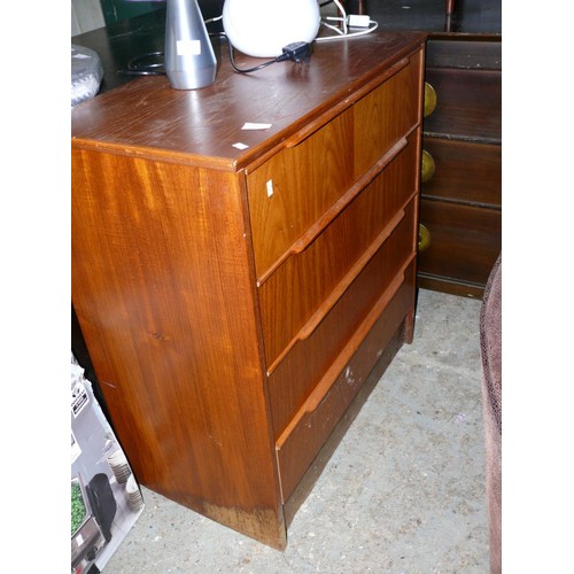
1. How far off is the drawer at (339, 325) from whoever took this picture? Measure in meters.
Approximately 1.718 meters.
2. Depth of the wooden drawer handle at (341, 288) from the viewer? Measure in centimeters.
Approximately 166.8 centimeters.
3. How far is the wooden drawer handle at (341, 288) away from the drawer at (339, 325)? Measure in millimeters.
Approximately 81 millimeters.
